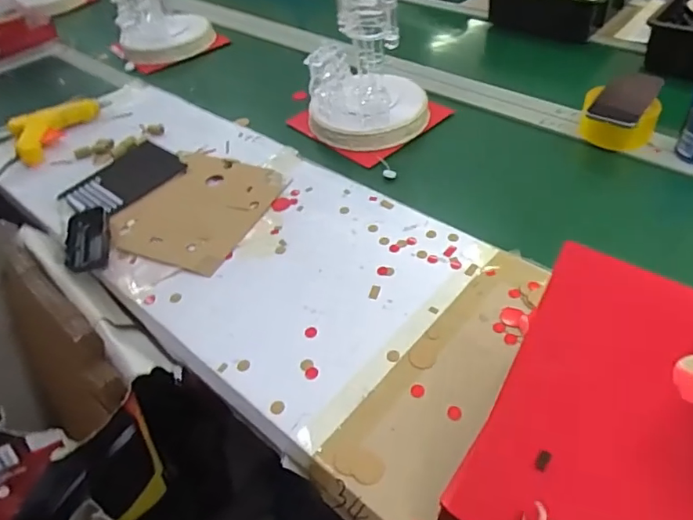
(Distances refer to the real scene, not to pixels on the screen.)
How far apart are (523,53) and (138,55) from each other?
922mm

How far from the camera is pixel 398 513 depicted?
455 millimetres

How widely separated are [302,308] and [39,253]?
378 millimetres

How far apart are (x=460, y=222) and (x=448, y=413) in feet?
1.205

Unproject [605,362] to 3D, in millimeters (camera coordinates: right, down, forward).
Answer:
(182, 72, 353)

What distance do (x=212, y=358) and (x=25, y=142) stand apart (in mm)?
590

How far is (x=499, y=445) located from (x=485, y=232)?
1.539 feet

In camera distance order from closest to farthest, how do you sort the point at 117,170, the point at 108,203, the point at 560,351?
the point at 560,351
the point at 108,203
the point at 117,170

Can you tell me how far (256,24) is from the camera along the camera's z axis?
1309mm

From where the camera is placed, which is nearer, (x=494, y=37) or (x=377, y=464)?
(x=377, y=464)

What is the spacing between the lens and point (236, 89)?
4.249 ft

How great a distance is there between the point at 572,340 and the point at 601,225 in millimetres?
485

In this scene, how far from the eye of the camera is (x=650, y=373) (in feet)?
1.116

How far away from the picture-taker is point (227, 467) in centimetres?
109.0

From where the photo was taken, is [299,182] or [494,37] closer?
[299,182]

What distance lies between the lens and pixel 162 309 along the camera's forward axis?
2.137ft

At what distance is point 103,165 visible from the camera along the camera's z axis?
875 millimetres

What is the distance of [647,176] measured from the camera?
2.479ft

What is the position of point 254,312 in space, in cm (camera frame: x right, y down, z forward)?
(-10.8, 6.1, 62.5)

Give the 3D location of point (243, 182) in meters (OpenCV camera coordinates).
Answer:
(-0.158, -0.123, 0.802)

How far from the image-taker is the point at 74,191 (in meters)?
0.824

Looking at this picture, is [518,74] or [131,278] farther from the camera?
[518,74]

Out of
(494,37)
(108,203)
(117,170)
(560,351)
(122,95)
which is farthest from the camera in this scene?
(494,37)
